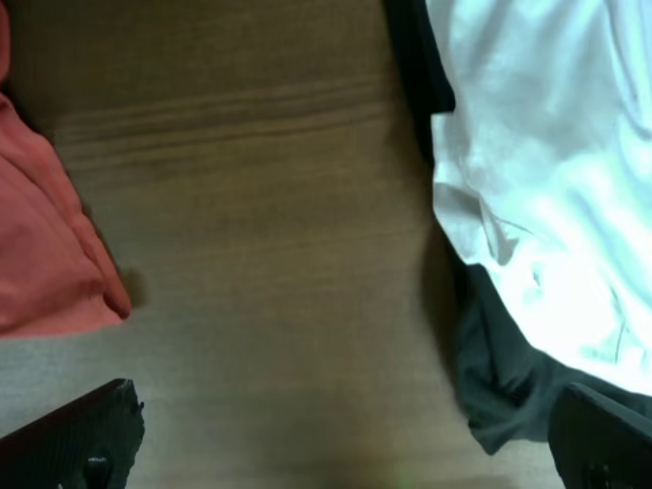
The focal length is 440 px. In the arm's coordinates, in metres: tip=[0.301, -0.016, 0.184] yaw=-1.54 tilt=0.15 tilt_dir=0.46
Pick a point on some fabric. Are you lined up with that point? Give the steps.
Fabric: pixel (15, 273)
Where the gripper would land: (366, 211)
Gap right in the image ≈ -0.252 m
Gap up in the image ≈ -0.052 m
Image right, in the arm's axes = (cos(yaw), sin(yaw)) = (cos(-1.54), sin(-1.54)) = (0.031, -1.000)
Image up, in the arm's axes = (-sin(yaw), cos(yaw)) = (1.000, 0.031)
Move = gap right × image right + gap up × image up = -0.252 × (0.031, -1.000) + (-0.052) × (1.000, 0.031) = (-0.060, 0.250) m
New position = tip + move = (0.301, -0.016) + (-0.060, 0.250) = (0.241, 0.234) m
Length of the move = √((-0.060)² + 0.250²) = 0.257 m
Lined up (within 0.02 m)? 0.257 ≥ 0.02, so no
